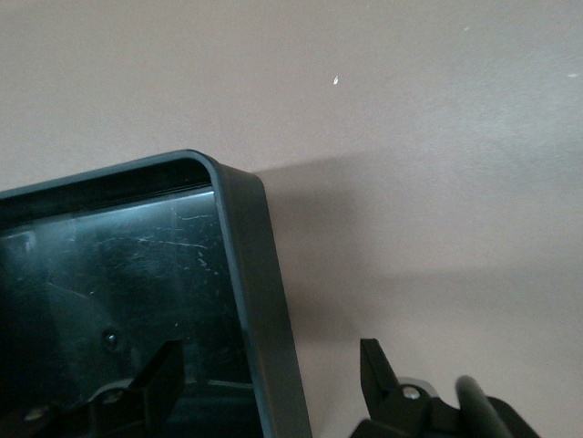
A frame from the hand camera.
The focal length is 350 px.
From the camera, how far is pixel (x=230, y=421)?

Depth: 24.6 centimeters.

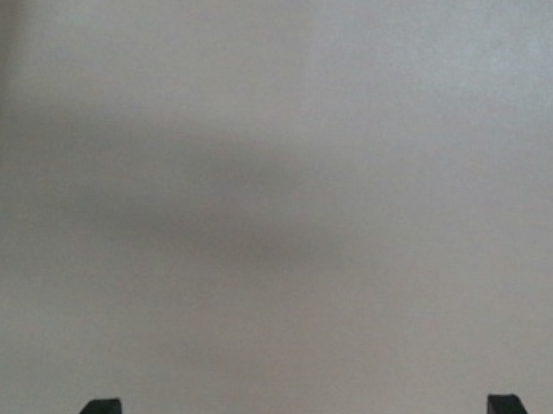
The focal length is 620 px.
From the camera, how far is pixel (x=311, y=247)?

Depth: 58.5 centimeters.

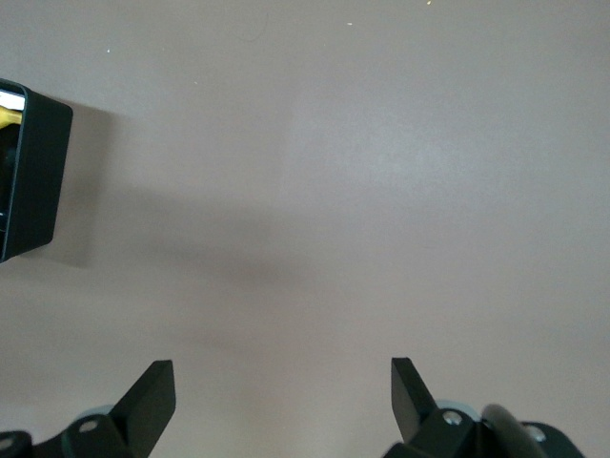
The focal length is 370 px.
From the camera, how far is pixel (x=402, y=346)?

Depth: 58.6 centimeters.

